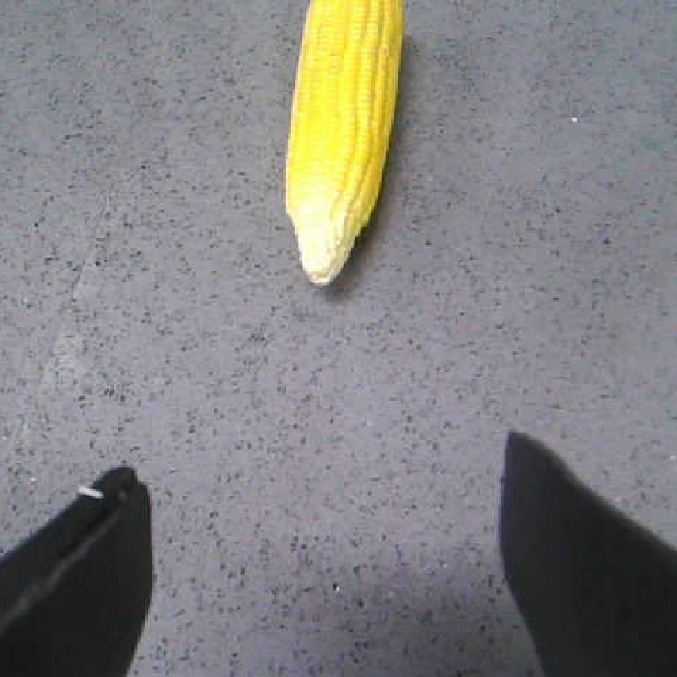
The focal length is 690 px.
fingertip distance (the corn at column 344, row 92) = 9.4 inches
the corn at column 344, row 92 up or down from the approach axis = up
